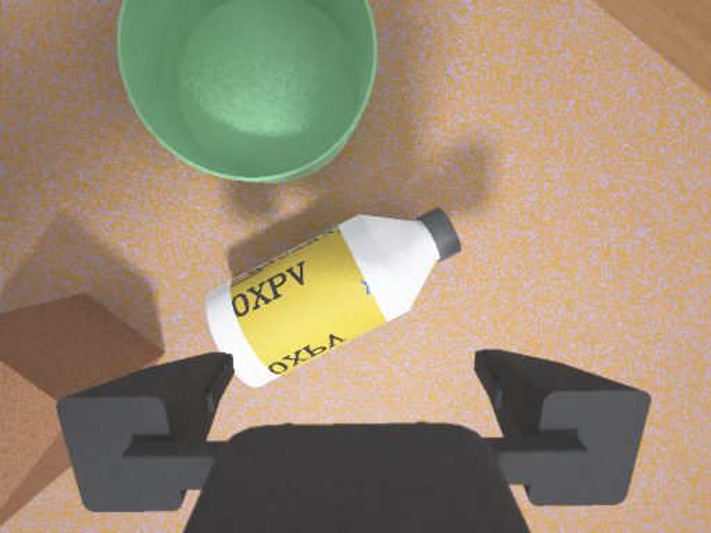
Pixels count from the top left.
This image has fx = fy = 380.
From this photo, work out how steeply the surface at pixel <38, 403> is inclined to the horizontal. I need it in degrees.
0
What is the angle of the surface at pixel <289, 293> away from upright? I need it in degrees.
69
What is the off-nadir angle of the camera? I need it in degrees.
6
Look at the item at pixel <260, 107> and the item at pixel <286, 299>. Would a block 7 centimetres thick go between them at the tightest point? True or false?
false
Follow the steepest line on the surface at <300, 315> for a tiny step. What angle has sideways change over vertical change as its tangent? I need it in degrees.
88
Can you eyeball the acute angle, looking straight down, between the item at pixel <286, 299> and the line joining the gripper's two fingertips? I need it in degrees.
27
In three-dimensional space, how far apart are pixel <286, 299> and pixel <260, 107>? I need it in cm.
13
